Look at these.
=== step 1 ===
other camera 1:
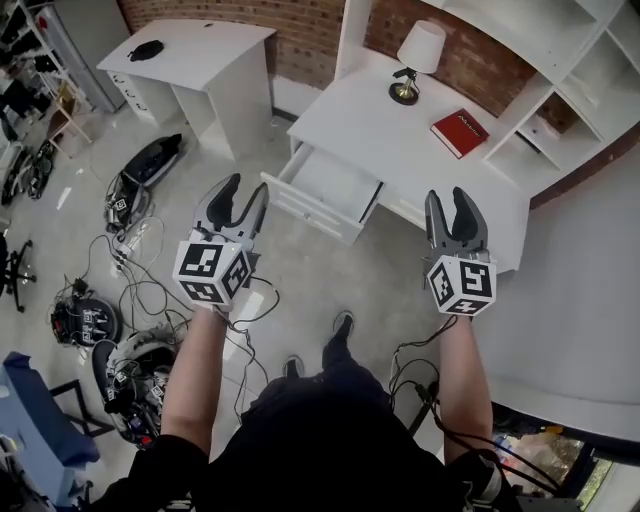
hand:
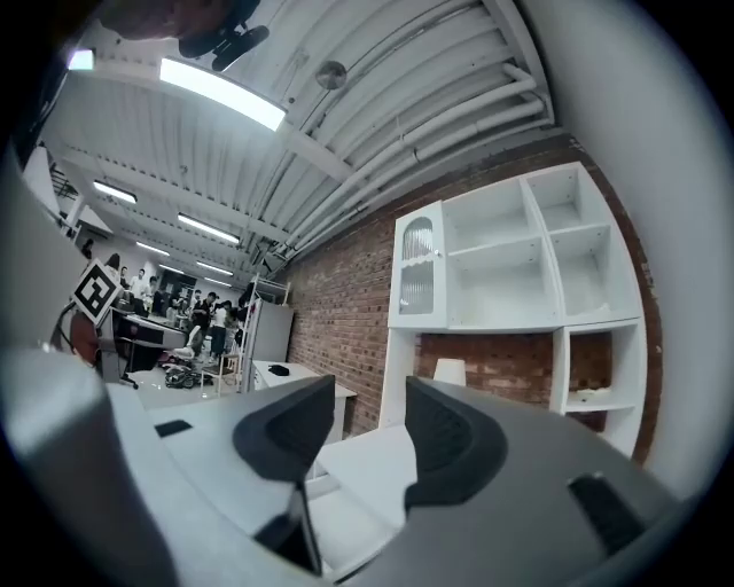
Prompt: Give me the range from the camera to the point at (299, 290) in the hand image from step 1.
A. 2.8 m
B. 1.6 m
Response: A. 2.8 m

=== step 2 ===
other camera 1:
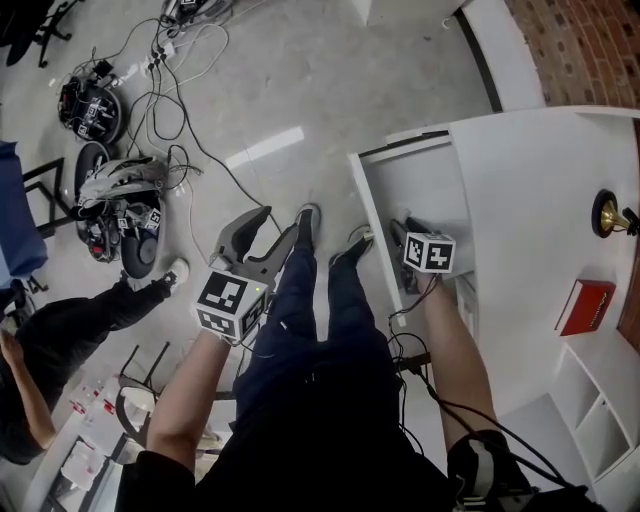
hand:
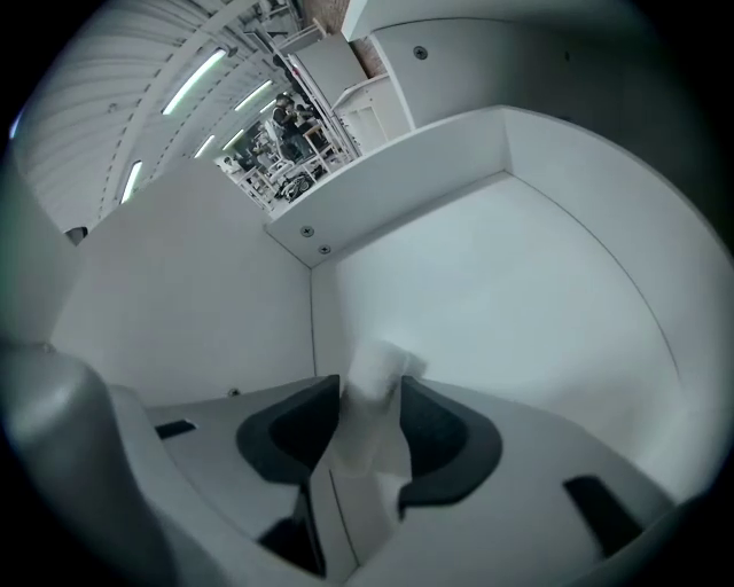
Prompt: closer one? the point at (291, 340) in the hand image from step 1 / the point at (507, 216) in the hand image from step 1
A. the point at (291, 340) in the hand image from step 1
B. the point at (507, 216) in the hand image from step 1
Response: B. the point at (507, 216) in the hand image from step 1

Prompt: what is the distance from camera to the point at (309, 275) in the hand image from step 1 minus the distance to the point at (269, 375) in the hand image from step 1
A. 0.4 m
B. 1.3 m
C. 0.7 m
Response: B. 1.3 m

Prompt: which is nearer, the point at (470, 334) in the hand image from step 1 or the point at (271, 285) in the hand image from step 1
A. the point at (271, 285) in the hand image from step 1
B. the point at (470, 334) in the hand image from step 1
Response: B. the point at (470, 334) in the hand image from step 1

